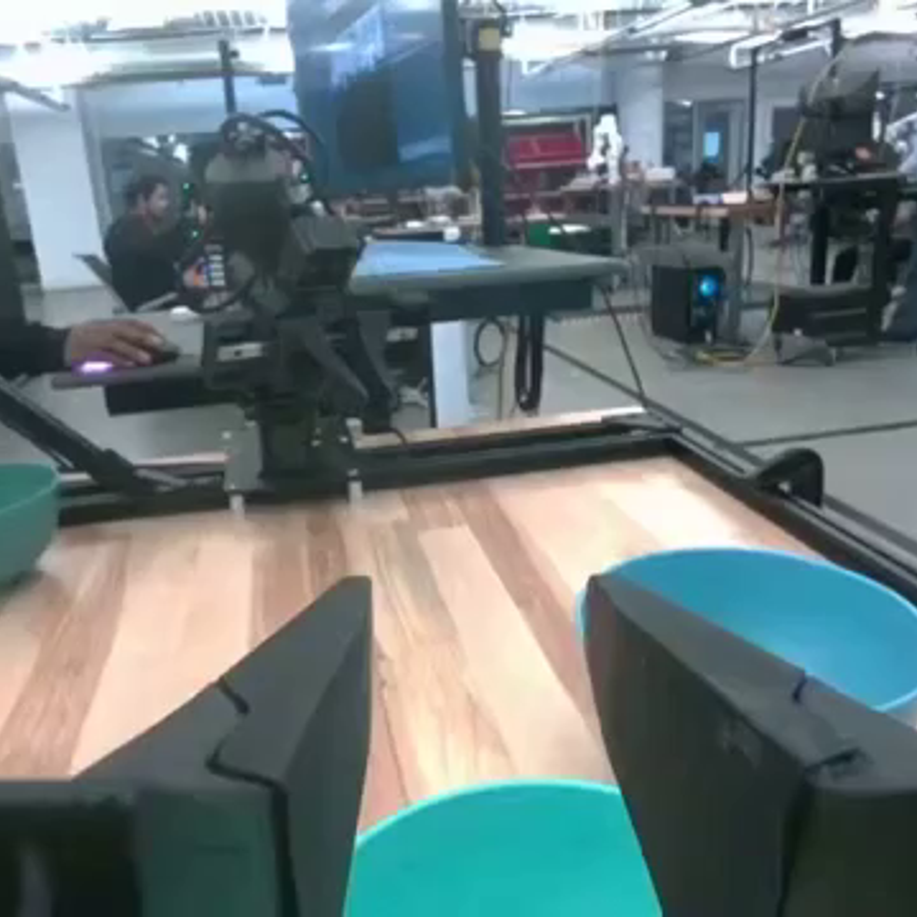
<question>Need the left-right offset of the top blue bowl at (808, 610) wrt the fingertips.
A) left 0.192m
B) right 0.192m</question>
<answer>B</answer>
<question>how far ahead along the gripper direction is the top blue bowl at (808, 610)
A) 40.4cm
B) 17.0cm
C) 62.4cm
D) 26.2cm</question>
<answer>D</answer>
